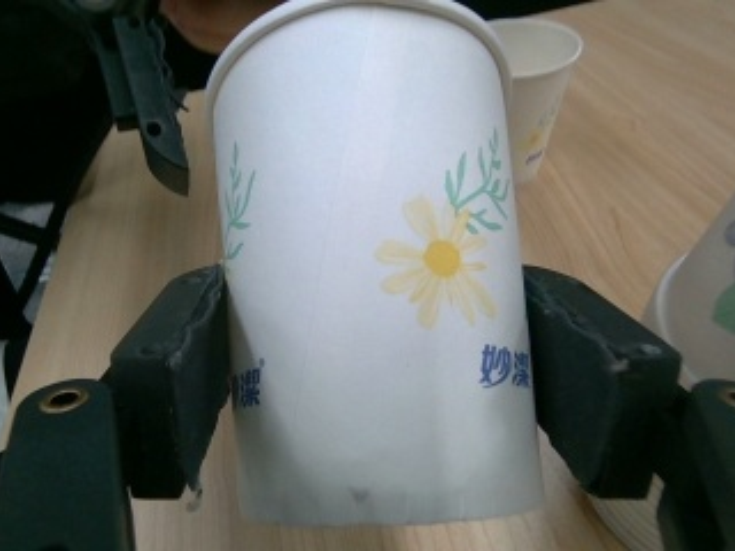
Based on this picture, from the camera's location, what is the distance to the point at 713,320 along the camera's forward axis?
0.116 m

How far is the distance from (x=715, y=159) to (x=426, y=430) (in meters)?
0.344

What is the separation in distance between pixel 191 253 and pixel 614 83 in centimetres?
34.1

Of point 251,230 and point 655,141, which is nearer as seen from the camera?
point 251,230

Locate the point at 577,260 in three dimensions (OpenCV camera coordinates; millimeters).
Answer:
(113, -8, 279)

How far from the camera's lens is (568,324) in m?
0.072

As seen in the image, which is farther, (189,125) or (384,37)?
(189,125)

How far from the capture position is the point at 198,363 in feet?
0.228

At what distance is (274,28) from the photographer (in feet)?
0.258

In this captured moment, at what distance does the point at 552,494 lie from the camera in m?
0.199

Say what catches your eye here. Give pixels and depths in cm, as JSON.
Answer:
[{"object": "cup", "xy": [373, 265], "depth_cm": 6.9}]

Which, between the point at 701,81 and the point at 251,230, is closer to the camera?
the point at 251,230

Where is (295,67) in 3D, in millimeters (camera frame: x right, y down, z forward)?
(-11, -32, 76)

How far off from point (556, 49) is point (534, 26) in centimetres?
2.1

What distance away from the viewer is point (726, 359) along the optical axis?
114 mm

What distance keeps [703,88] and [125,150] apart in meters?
0.453

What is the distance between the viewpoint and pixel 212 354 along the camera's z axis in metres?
0.075

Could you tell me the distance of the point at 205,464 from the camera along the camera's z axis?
0.217 m
